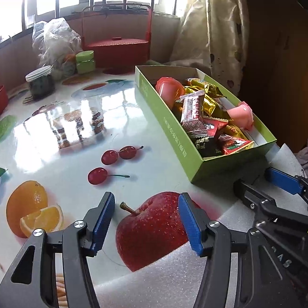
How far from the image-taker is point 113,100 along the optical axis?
229 millimetres

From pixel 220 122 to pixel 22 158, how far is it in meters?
0.256

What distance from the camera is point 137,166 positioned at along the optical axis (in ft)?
0.488

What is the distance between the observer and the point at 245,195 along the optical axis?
0.376ft

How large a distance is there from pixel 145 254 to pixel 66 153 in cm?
13.7

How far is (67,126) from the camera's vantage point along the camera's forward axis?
0.180 metres

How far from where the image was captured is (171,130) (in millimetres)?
164

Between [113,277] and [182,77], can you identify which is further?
[182,77]

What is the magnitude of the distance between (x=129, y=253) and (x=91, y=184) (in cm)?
7.3

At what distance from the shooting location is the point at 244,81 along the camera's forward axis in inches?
22.74

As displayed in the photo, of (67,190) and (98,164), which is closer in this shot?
(67,190)

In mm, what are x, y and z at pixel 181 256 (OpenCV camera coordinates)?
(24, 81, 94)

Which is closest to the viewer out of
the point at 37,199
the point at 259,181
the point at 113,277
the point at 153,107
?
the point at 113,277

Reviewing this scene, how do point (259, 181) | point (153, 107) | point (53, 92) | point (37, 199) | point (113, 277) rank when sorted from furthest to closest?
point (53, 92) > point (153, 107) > point (259, 181) > point (37, 199) > point (113, 277)

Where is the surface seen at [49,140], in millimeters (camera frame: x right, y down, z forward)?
(-140, -19, 159)

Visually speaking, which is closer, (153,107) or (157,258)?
(157,258)

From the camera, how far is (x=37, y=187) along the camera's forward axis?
11.6cm

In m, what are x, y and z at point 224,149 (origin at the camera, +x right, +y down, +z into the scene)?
(0.074, -0.005, 0.139)

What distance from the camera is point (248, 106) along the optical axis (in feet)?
0.588

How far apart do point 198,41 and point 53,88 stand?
26.68 inches

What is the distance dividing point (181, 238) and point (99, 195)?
0.274 ft

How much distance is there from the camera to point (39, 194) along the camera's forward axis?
0.111m

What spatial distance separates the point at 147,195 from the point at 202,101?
12.4cm
